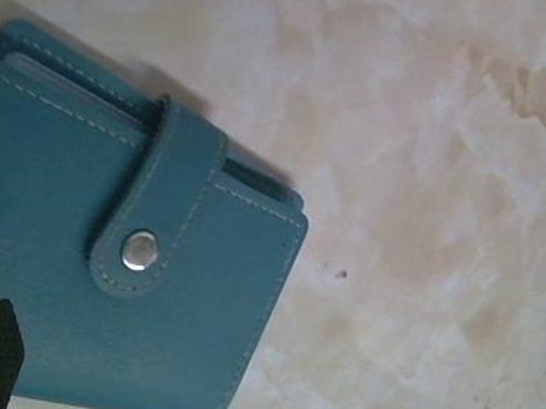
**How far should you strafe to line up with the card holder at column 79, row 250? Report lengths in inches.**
Just about 2.0 in left.

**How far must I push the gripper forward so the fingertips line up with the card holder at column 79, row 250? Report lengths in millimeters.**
Estimated 39 mm.

